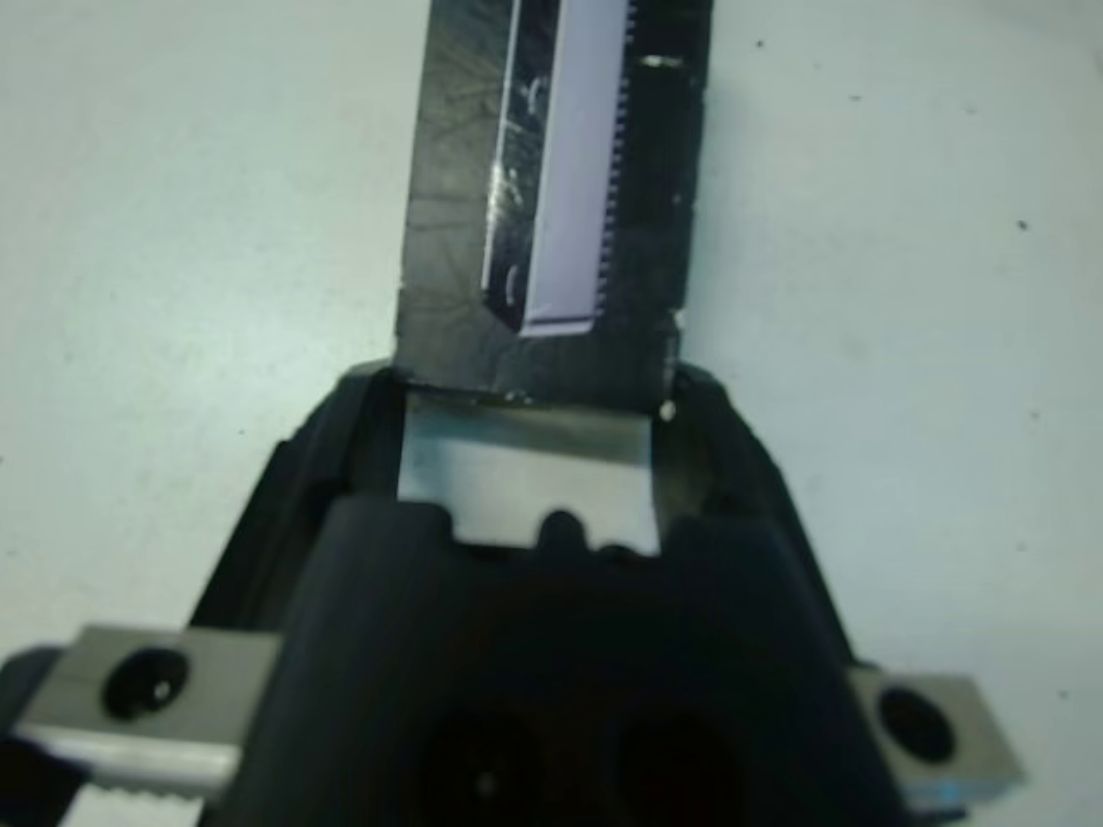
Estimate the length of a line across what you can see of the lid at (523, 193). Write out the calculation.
Real size: about 5.4 cm
Endpoints: (413, 183), (691, 209)
Apparent size = sqrt((691 - 413)^2 + (209 - 183)^2) = 279 px
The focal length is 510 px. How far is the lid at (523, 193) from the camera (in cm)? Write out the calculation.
Depth = focal length * real size / apparent size = 510 * 5.4 / 279 = 9.9 cm
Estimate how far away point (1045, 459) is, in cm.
13.2
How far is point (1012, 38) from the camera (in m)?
0.16
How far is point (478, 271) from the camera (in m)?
0.10
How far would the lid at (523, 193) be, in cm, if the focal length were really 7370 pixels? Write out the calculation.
Depth = focal length * real size / apparent size = 7370 * 5.4 / 279 = 142.6 cm
